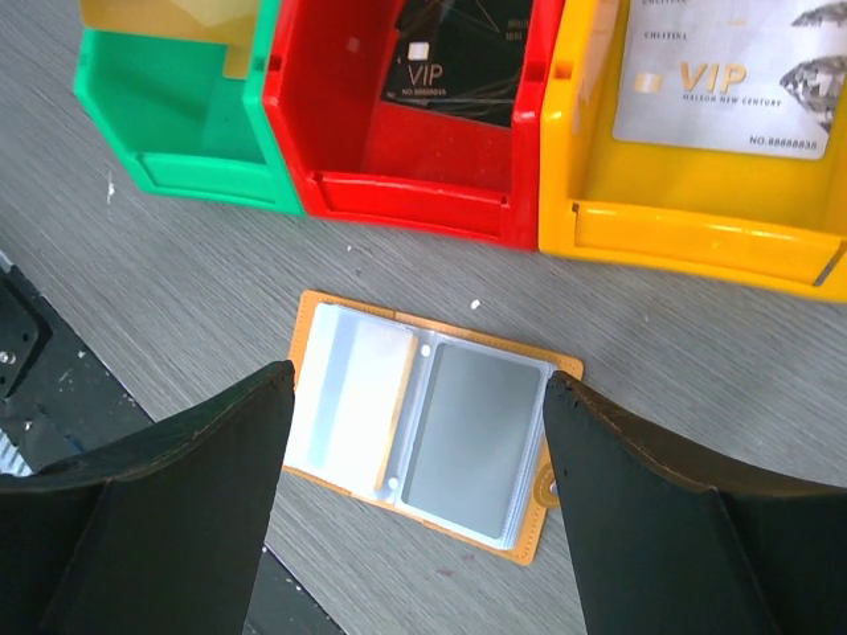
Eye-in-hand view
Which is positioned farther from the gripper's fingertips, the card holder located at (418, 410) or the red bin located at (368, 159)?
the red bin
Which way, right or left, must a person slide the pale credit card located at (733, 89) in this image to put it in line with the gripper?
left
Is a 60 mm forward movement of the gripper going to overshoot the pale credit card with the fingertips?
no
